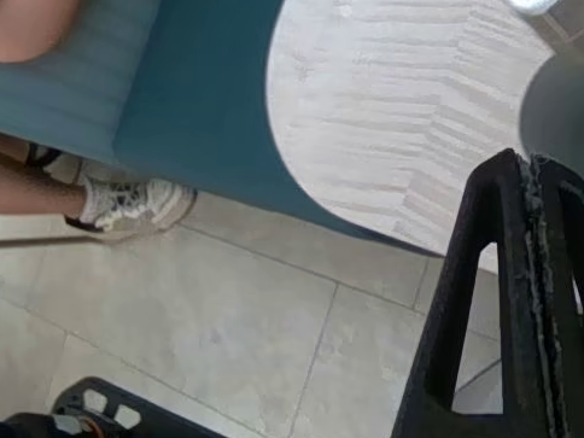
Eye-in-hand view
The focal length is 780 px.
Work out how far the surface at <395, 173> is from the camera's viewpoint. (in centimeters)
approximately 59.0cm

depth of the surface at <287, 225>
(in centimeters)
approximately 163.4cm

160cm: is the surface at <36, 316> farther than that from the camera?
yes

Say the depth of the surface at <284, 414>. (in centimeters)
approximately 155.8cm

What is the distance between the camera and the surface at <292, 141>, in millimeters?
approximately 661mm

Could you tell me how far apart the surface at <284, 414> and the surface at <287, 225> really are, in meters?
approximately 0.378m

